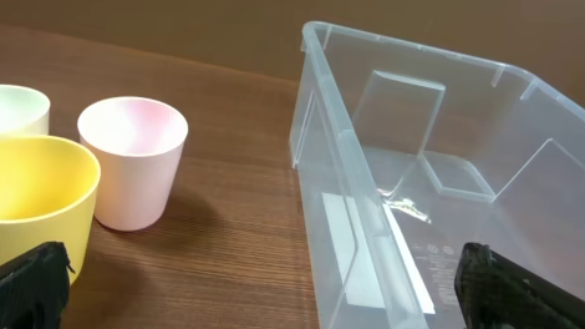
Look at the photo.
If things can only be pushed rightward in the camera's view, which of the yellow cup at (19, 186) or the pink cup at (132, 126) should be pushed to widen the gap between them?
the pink cup
If this photo were printed on thin paper and viewed from the back against a light, which side would the yellow cup at (19, 186) be on, left or right?
right
